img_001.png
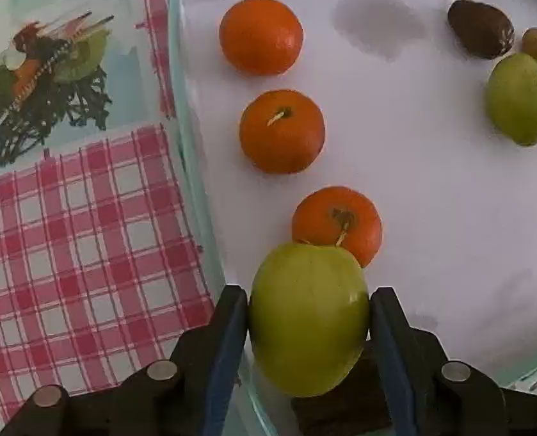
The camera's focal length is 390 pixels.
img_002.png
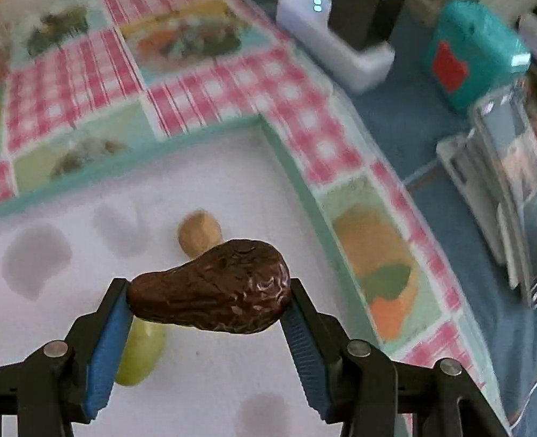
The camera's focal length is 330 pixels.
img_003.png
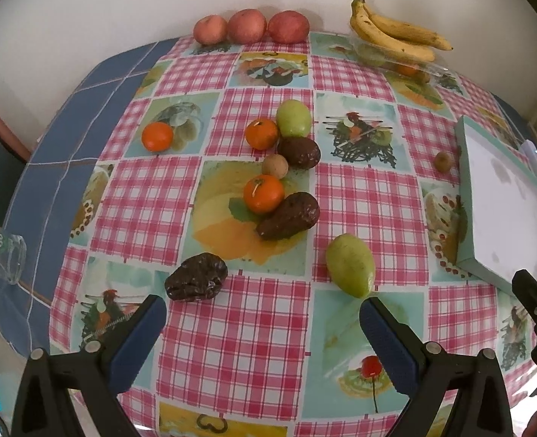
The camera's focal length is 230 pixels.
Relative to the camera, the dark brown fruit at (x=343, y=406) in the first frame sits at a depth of 13 centimetres.
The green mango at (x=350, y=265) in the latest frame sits 16 centimetres from the camera.
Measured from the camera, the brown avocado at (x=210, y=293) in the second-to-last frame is 9 centimetres away.
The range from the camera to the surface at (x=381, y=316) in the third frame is 8 centimetres.
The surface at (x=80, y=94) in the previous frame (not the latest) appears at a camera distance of 22 centimetres.
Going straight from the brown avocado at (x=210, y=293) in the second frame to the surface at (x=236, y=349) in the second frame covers 9 centimetres.
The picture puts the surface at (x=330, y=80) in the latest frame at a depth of 29 centimetres.
